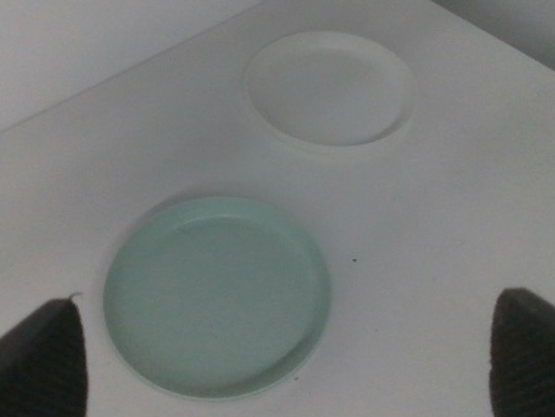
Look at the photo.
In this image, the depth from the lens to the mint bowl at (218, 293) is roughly fifty-six centimetres.
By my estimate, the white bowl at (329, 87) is seventy-three centimetres from the camera.
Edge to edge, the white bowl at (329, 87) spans eighteen centimetres.
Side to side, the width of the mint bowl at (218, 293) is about nineteen centimetres.
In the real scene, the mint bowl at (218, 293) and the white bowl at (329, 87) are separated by twenty-eight centimetres, point to point.
